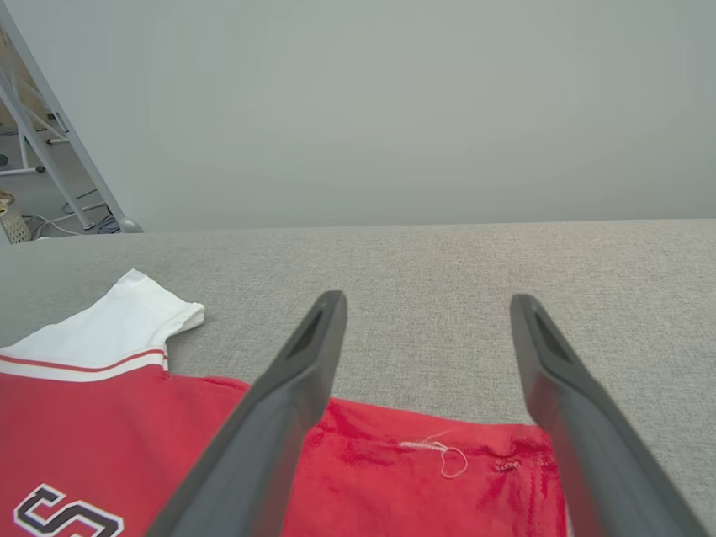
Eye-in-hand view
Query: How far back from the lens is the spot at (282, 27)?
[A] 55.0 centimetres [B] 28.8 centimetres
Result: [A]
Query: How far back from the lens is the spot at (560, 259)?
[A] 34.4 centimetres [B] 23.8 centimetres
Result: [A]
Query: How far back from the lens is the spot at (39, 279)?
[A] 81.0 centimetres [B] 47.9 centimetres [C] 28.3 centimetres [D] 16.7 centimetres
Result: [B]
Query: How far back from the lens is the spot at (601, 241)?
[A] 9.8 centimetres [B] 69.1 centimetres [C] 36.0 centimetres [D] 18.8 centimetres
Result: [C]
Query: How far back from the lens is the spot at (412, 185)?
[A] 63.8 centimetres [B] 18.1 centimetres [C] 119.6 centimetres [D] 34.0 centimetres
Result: [A]
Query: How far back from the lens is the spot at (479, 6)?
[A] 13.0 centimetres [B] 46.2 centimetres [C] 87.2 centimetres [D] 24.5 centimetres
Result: [B]
